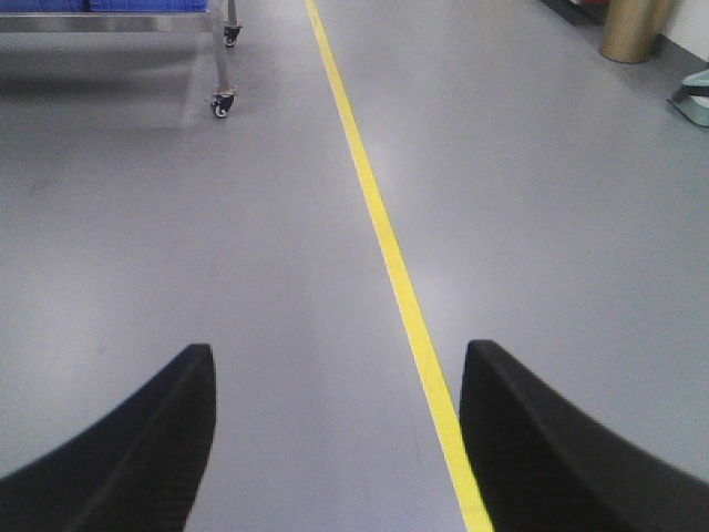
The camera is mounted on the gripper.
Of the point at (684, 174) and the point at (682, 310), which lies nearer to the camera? The point at (682, 310).
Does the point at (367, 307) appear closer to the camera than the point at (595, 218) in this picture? Yes.
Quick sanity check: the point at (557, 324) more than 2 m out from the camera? No.
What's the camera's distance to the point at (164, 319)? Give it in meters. 1.39 m.
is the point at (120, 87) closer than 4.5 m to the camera Yes.
